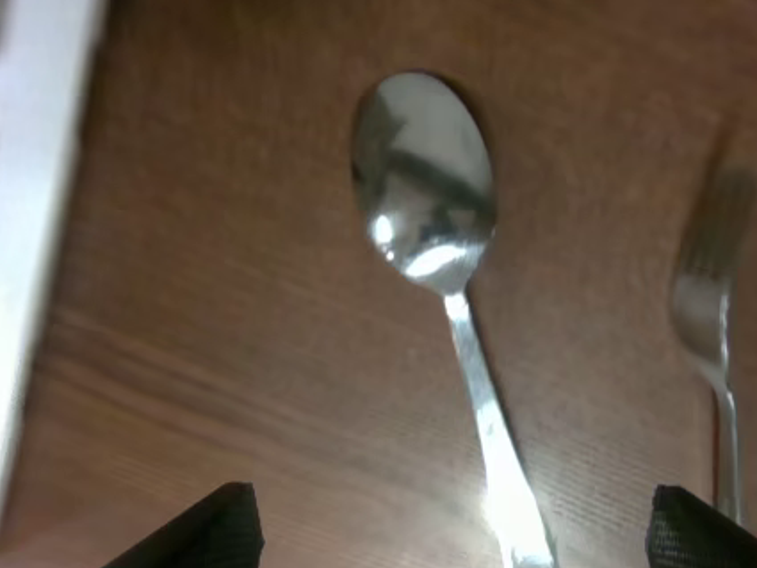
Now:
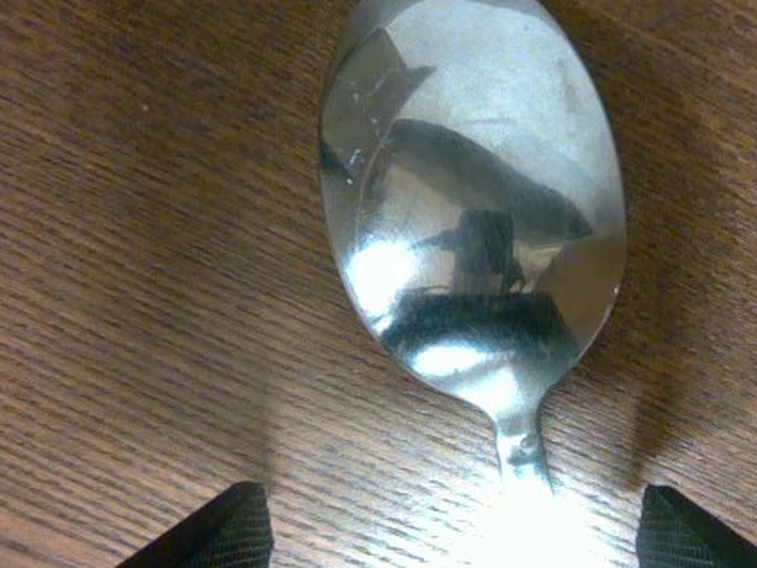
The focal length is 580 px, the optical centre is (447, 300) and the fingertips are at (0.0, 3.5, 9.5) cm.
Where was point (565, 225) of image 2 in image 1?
[467, 203]
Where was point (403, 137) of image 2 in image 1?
[392, 158]
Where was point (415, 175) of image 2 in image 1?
[399, 178]
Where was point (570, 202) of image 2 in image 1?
[469, 192]
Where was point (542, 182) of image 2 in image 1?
[455, 184]
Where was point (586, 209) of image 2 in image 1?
[477, 195]
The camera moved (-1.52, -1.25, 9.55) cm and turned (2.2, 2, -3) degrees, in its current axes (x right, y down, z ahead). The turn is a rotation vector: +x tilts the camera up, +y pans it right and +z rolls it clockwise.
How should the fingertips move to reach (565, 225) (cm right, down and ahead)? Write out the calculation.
Same point in image 1: (467, 203)
Lens distortion: small
Without the rotation = (467, 203) rotated by (-2.2, -2, 3) degrees = (451, 226)
Disparity in x = 451 - 565 = -114 px
Pixels from centre = 451 - 447 = 4 px
Depth = (focal length * move right - pixels from centre * move ahead) / disparity = (580 * (-1.52) - 4 * 9.55) / (-114) = (-881.6 - 38.2) / (-114) = -919.8 / (-114) = 8.1 cm
Right of the camera = (x - centre x) * depth / focal length = (565 - 447) * 8.1 / 580 = 1.6 cm
Down from the camera = (y - centre y) * depth / focal length = (225 - 300) * 8.1 / 580 = -1.0 cm
Offset = (right, down, depth) - fingertips = (1.6, -1.0, 8.1) - (0.0, 3.5, 9.5) = (1.6, -4.5, -1.4) cm
Between the fingers? no
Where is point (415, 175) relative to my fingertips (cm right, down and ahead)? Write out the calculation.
Same point in image 1: (399, 178)
Lens distortion: small, but the point shifts too little to triangulate reliably
Depth ~ 7.8 cm
Right of the camera = (x - centre x) * depth / focal length = (415 - 447) * 7.8 / 580 = -0.4 cm
Down from the camera = (y - centre y) * depth / focal length = (175 - 300) * 7.8 / 580 = -1.7 cm
Offset = (right, down, depth) - fingertips = (-0.4, -1.7, 7.8) - (0.0, 3.5, 9.5) = (-0.4, -5.2, -1.7) cm
Between the fingers? no
